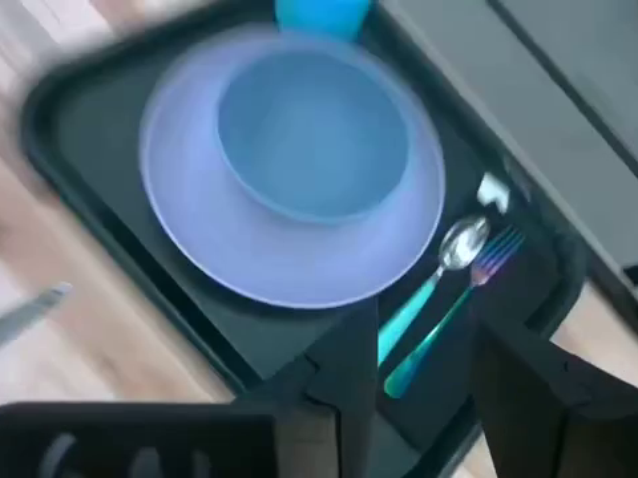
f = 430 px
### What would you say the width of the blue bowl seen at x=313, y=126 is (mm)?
144 mm

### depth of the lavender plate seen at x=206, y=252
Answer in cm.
31.4 cm

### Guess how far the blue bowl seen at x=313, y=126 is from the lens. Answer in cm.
36.1 cm

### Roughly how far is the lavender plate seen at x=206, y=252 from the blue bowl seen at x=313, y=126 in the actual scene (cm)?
13.5 cm

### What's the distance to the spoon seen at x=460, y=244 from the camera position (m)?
0.413 m

